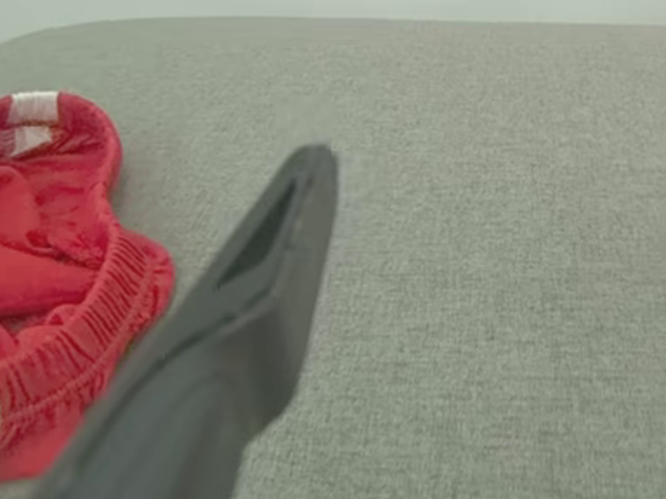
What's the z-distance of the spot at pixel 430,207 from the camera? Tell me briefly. Maybe 32.4 cm.
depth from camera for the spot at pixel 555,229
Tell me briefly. Maybe 30.3 cm.
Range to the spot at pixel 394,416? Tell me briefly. 25.3 cm from the camera.
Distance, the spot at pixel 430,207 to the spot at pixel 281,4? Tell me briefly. About 42.1 cm, straight-line.
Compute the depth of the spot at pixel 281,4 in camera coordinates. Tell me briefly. Close to 69.3 cm.
